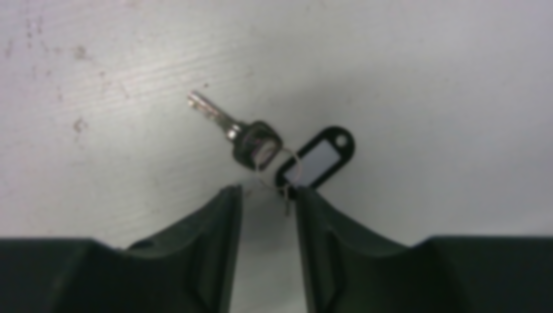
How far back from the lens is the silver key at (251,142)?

14.7 centimeters

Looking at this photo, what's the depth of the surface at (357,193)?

16.2 centimeters

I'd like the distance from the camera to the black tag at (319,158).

15.3 centimeters

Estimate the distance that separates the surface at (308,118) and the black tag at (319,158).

2.3 centimeters

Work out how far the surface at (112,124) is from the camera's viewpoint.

13.9 centimeters

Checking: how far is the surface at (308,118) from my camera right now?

15.1 centimeters

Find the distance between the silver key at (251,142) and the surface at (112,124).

6.9 centimeters

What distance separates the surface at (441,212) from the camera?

17.1 centimeters

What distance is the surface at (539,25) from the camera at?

15.7 centimeters

